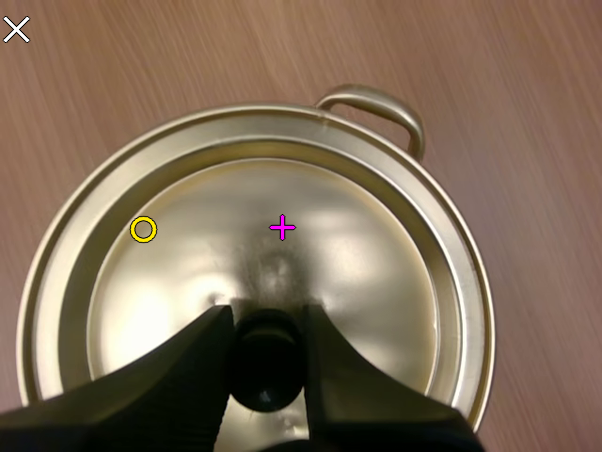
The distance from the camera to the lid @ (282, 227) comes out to 0.144 m.
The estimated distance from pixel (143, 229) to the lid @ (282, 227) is 0.054 m.
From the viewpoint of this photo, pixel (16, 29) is 0.240 m away.
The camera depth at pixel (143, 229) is 0.142 m.
